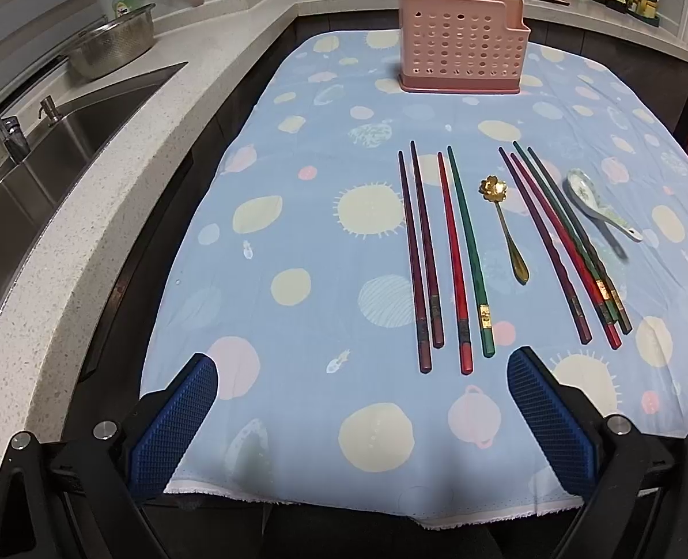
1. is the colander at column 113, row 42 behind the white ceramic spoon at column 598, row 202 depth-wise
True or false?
true
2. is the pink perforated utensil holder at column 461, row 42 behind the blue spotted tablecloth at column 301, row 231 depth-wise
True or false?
true
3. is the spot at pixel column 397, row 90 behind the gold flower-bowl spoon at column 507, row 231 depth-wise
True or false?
true
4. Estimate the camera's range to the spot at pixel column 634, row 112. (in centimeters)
Roughly 39.1 centimeters from the viewpoint.
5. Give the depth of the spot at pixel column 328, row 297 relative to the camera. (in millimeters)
Roughly 270 millimeters from the viewpoint.
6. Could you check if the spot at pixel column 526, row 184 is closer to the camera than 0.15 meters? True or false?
false
